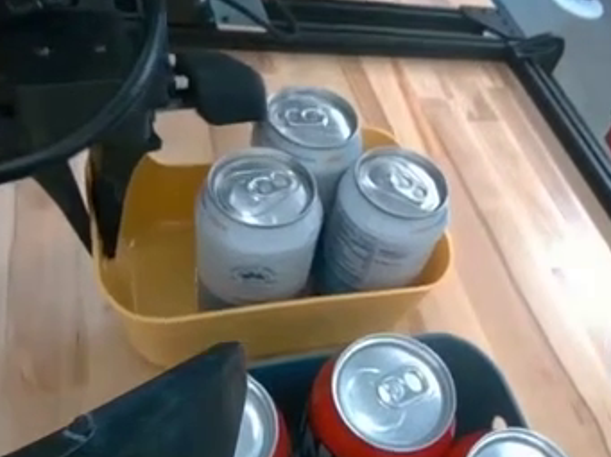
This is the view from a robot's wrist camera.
Input: How far should the jaws open to grab the silver can at (257, 203) (cm)? Answer in JSON.
Output: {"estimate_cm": 6.1}
Input: How far does the silver can at (257, 203) lie from the point of view of this shot (cm)? Answer in JSON.
Output: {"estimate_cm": 28.8}
